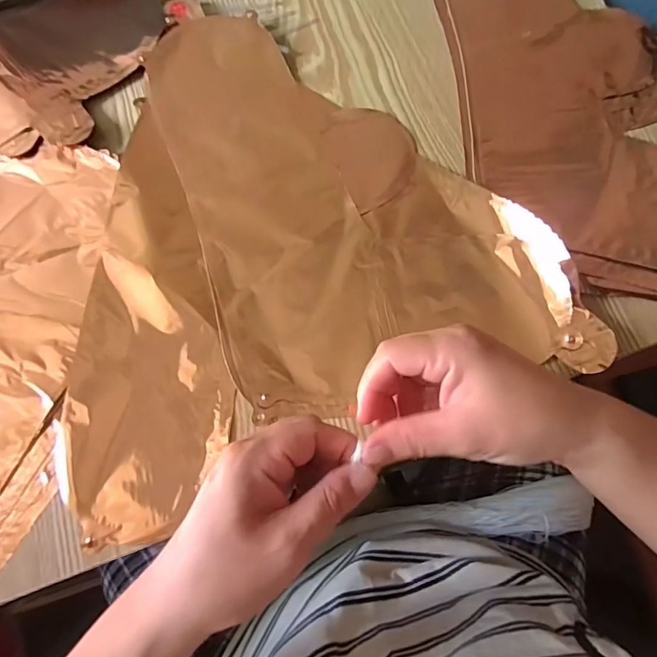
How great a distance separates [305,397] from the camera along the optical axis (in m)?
0.353

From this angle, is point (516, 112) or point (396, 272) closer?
point (396, 272)

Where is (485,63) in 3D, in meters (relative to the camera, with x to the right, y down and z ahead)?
(0.151, -0.254, 0.426)

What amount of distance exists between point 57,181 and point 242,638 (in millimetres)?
438

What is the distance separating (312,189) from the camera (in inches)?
15.57

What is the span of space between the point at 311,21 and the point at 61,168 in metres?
0.269

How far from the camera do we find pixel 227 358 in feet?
1.187

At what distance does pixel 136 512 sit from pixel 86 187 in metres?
0.258

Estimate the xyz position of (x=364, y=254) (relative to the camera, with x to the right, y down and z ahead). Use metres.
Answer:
(0.030, -0.061, 0.378)

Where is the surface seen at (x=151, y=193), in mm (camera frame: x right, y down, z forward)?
(-146, -113, 395)

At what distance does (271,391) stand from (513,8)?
440mm

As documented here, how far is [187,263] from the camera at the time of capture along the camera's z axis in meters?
0.381

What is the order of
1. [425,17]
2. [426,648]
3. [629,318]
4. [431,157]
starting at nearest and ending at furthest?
[426,648], [629,318], [431,157], [425,17]

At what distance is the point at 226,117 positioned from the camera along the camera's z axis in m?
0.414

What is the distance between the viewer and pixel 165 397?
0.356 m

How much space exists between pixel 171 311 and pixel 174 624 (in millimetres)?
210

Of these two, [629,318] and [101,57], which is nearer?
[629,318]

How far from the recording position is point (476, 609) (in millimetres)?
346

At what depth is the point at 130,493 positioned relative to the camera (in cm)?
34.5

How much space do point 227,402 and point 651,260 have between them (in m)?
0.358

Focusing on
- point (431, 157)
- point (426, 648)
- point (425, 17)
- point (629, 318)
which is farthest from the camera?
point (425, 17)

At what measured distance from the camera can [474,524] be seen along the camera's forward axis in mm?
494
